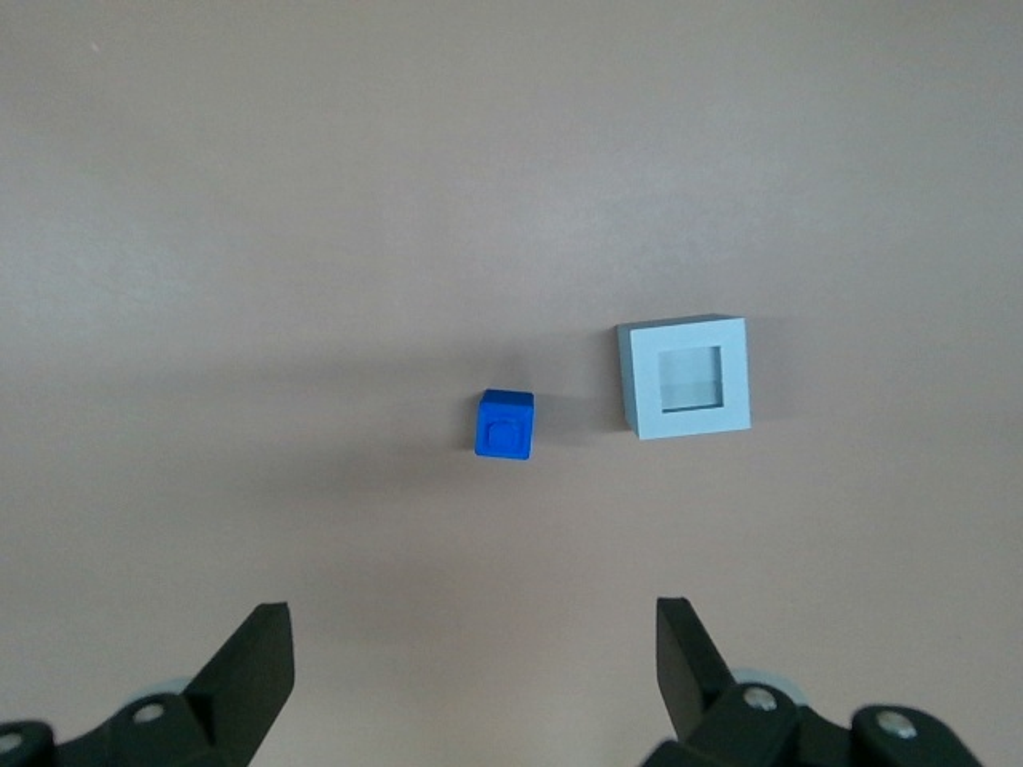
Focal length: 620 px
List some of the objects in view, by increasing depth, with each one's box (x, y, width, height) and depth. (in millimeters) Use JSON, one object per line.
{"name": "light blue square block", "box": [617, 315, 134, 124], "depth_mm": 498}
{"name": "blue cube", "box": [475, 390, 60, 70], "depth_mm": 509}

